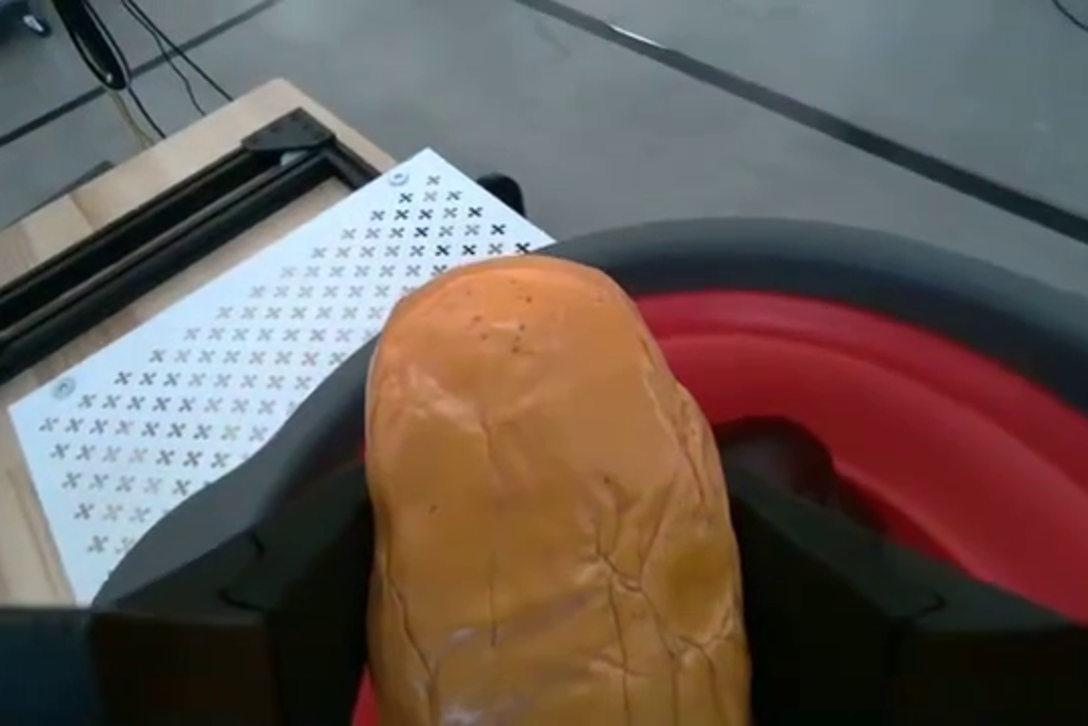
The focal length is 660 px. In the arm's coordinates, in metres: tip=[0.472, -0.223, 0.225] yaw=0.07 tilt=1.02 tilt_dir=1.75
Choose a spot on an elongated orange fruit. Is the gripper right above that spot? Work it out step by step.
Elongated orange fruit: at (536, 503)
Spot straight below the gripper: (541, 477)
Error right in the image ≈ 0.001 m
Error up in the image ≈ -0.018 m
Image right, in the arm's axes = (cos(yaw), sin(yaw)) = (cos(0.07), sin(0.07)) = (0.998, 0.070)
Image up, in the arm's axes = (-sin(yaw), cos(yaw)) = (-0.070, 0.998)
Move = error right × image right + error up × image up = 0.001 × (0.998, 0.070) + (-0.018) × (-0.070, 0.998) = (0.002, -0.018) m
Goal = tip + move = (0.472, -0.223) + (0.002, -0.018) = (0.474, -0.241) m
Length of the move = √(0.002² + (-0.018)²) = 0.018 m
Lined up (within 0.02 m)? 0.018 < 0.02, so yes
